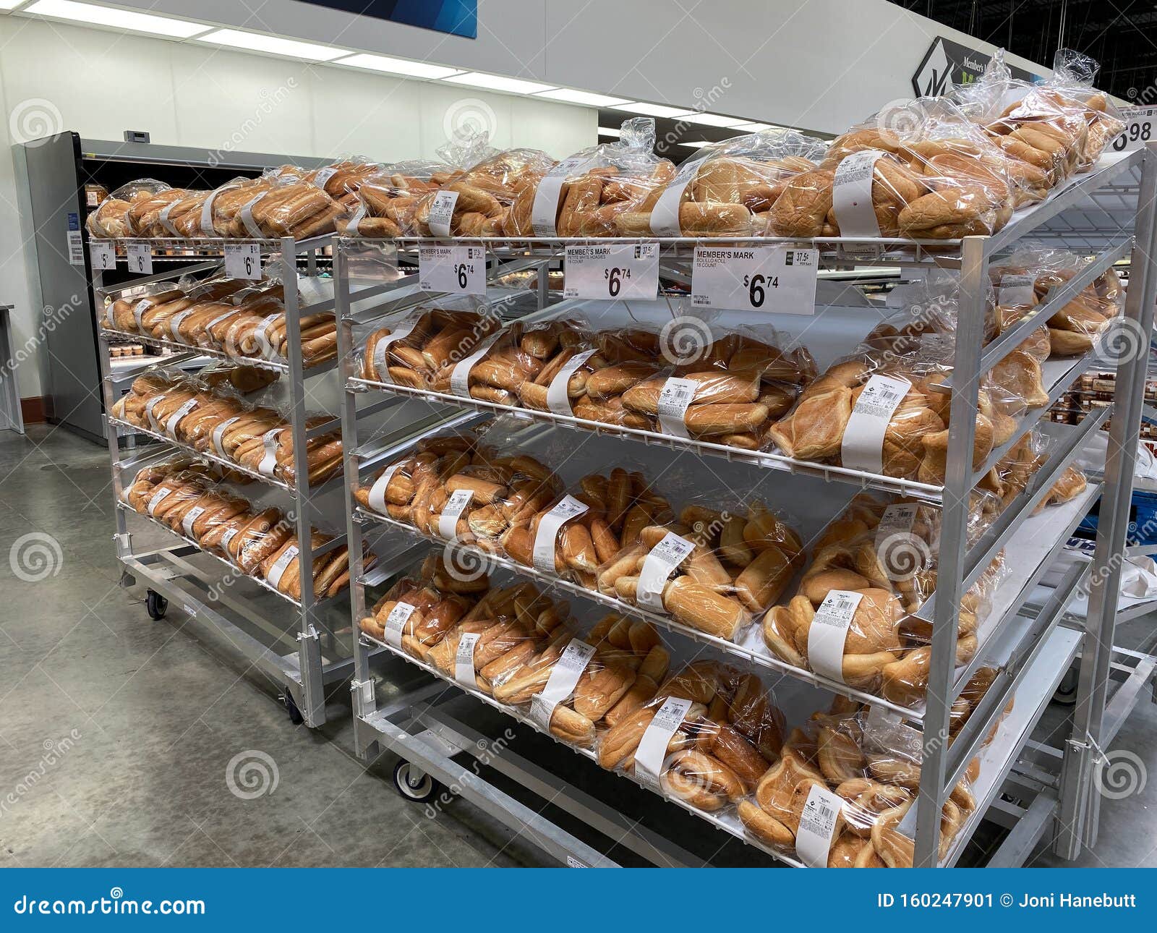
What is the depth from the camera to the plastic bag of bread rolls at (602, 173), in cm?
188.8
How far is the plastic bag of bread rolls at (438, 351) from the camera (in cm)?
230.9
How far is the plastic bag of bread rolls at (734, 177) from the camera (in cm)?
163.0
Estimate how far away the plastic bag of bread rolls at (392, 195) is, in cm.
234.6
